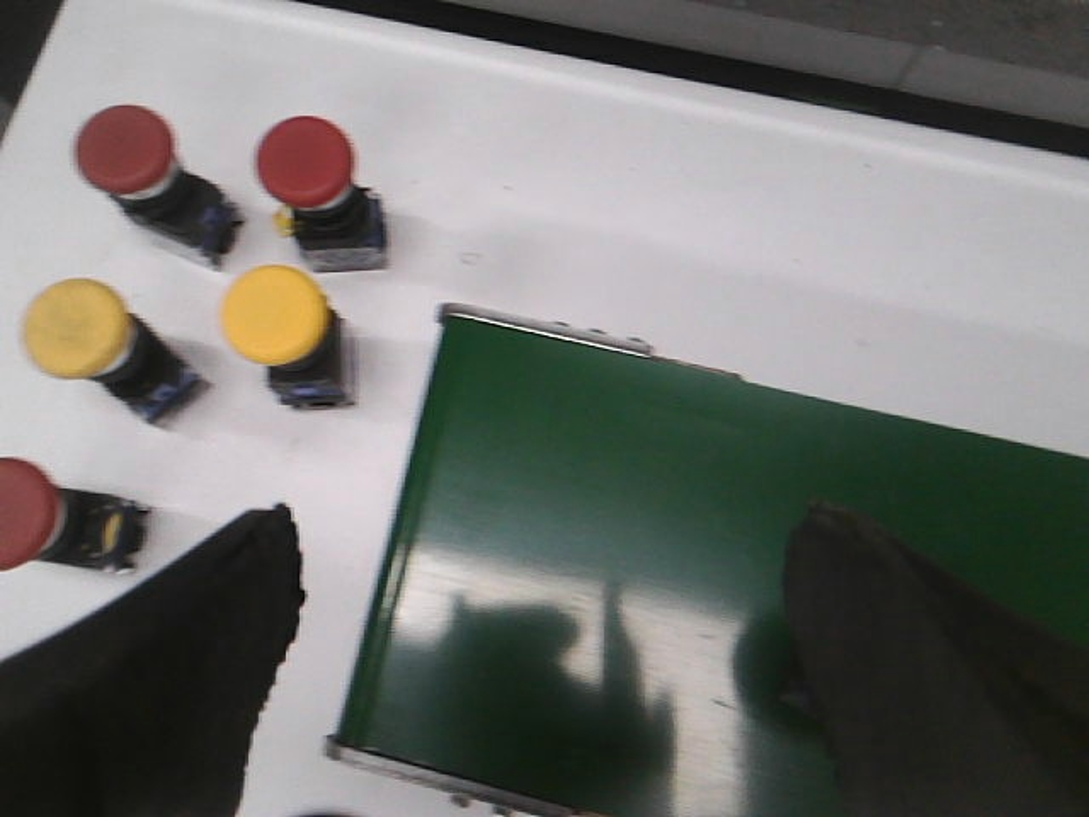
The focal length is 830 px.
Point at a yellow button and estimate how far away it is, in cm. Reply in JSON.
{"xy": [274, 315], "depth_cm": 29.8}
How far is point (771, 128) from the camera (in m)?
0.405
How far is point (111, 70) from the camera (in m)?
0.415
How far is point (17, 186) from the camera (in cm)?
39.5
